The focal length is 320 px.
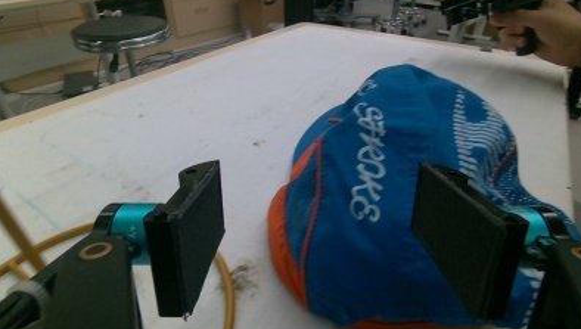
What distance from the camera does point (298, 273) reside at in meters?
0.159

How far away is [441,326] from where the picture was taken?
171 mm

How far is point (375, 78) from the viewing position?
174mm

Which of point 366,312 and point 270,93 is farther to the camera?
point 270,93

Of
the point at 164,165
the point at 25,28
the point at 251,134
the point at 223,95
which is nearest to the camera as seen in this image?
the point at 164,165

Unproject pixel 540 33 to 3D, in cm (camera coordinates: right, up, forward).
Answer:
(34.3, 18.0, 44.1)

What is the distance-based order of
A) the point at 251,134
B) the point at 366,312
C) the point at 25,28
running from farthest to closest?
the point at 25,28 > the point at 251,134 > the point at 366,312

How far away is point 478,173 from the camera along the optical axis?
134 millimetres

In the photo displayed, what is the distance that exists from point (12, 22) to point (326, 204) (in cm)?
230.2

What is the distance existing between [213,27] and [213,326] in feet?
11.143

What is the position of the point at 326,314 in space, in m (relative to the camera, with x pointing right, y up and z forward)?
(0.019, -0.078, 0.164)

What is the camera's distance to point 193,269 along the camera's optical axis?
7.9 centimetres

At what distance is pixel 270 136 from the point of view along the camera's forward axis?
1.106 feet

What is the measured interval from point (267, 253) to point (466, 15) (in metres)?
0.439

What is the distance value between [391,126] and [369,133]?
0.034ft

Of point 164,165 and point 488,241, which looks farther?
point 164,165

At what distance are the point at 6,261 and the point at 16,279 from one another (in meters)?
0.018

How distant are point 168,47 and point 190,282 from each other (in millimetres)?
3227

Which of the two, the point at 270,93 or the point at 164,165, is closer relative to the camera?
the point at 164,165

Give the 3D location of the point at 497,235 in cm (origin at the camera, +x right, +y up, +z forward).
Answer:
(4.3, -1.5, 6.7)

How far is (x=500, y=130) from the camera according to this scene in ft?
0.543

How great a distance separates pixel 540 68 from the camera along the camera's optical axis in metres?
0.518

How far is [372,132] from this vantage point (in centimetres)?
14.8
